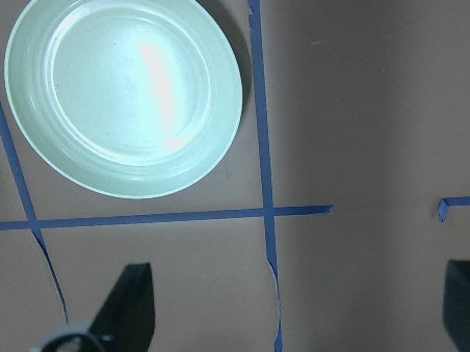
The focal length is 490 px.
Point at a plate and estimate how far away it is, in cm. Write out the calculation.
Location: (124, 78)
Endpoints: (6, 83), (240, 83)
Size in pixels = 240 − 6 = 234 px
Actual size ≈ 19.4 cm
Depth = focal length × actual size / size in pixels = 490 × 19.4 / 234 = 40.6 cm
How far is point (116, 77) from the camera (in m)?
0.41
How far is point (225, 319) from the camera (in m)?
0.53
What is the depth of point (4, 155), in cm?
45.5
